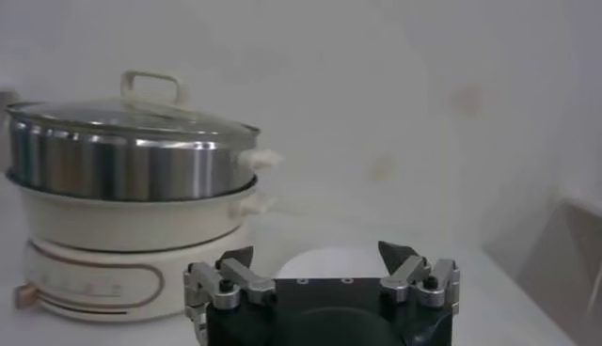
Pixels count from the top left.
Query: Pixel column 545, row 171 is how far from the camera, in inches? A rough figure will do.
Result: 26
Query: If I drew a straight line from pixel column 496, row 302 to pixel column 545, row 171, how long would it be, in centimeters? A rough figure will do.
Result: 35
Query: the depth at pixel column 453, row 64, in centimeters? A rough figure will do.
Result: 64
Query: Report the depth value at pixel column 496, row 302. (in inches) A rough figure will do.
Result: 19
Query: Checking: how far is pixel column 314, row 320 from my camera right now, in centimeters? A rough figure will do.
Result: 13
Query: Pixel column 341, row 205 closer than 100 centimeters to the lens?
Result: yep
